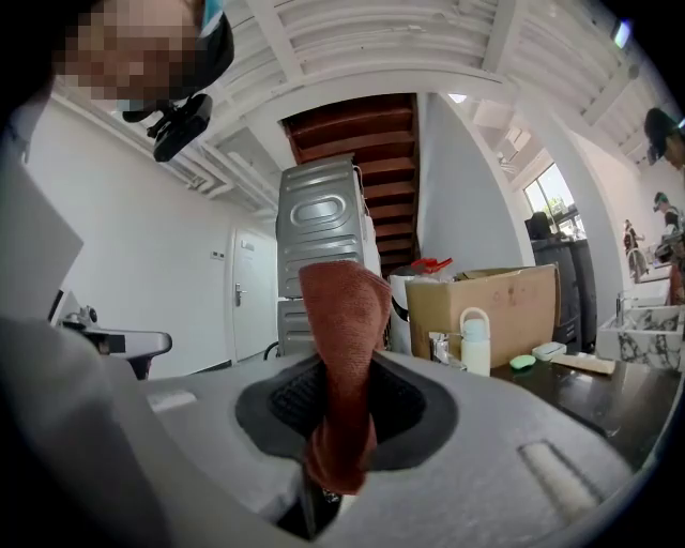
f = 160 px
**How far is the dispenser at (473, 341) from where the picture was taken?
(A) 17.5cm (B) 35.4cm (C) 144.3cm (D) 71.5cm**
(B)

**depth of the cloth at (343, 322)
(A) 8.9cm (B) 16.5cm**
(A)

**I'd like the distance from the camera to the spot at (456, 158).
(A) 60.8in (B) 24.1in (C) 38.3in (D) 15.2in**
(C)

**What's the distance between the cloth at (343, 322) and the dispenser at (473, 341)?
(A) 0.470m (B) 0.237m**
(A)

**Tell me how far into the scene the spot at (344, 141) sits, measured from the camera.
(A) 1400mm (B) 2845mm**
(A)

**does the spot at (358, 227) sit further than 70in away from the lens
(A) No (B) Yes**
(A)

